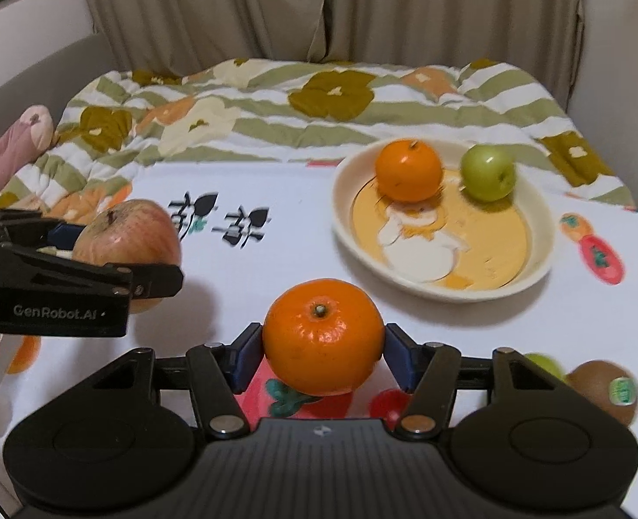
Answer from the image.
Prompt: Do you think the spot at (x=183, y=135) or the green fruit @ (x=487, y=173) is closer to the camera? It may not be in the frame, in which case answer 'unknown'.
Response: In the depth comparison of the spot at (x=183, y=135) and the green fruit @ (x=487, y=173), the closer one is the green fruit @ (x=487, y=173).

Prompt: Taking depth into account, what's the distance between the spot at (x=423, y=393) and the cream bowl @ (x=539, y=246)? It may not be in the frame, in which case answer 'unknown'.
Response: Measured in 3D, the distance from the spot at (x=423, y=393) to the cream bowl @ (x=539, y=246) is 221 millimetres.

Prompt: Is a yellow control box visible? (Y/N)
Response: N

